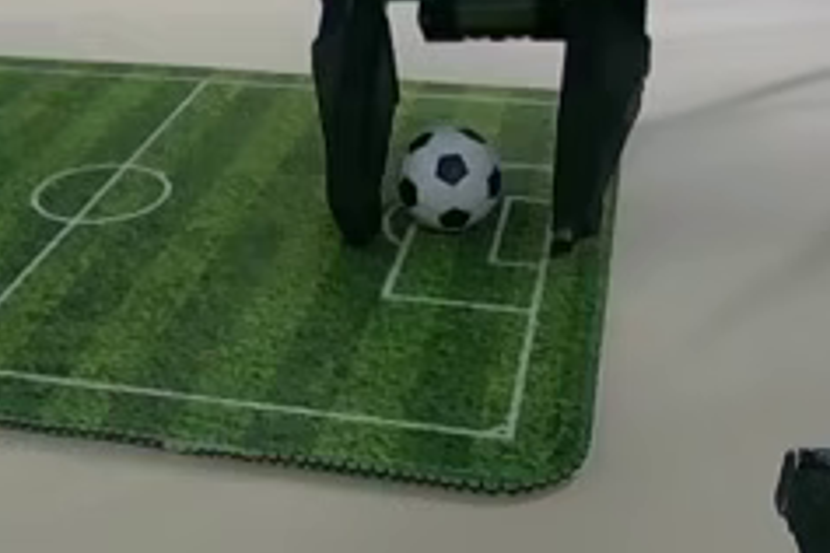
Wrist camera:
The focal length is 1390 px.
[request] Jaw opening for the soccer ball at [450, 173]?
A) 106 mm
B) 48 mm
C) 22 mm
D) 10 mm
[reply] C) 22 mm
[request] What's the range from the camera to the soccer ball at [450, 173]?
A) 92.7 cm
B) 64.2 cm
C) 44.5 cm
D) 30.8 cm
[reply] D) 30.8 cm
